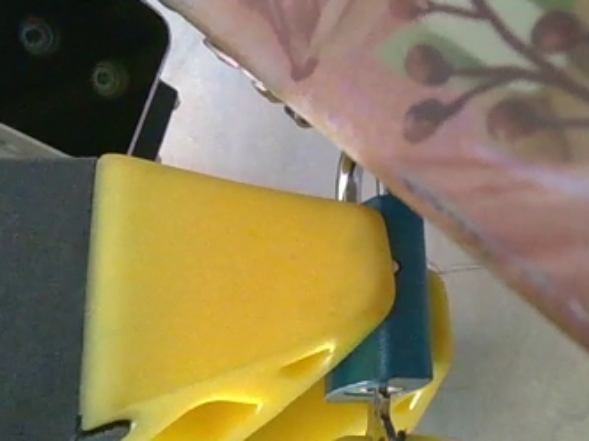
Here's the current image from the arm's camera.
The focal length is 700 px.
Quick one: depth of the spot at <215, 153>? Round it. Reply in plain English.
Answer: The camera is 30 centimetres from the spot at <215, 153>.
Is the distance from the camera to the spot at <203, 137> greater than the distance to the spot at <102, 202>?
Answer: Yes
Tell me the distance between the camera and the spot at <98, 84>. Round it. Reply in plain English.
Answer: Depth: 16 centimetres.
closer one? the spot at <481, 379> / the spot at <238, 162>
Reply in plain English.
Answer: the spot at <481, 379>
What's the straight distance from the spot at <238, 162> over to the spot at <203, 137>? Round it. Reply in plain English.
Answer: Roughly 4 centimetres in a straight line.
In this picture, how far from the camera is the spot at <109, 103>? Round it. Reply in plain English.
Answer: Its depth is about 16 centimetres.
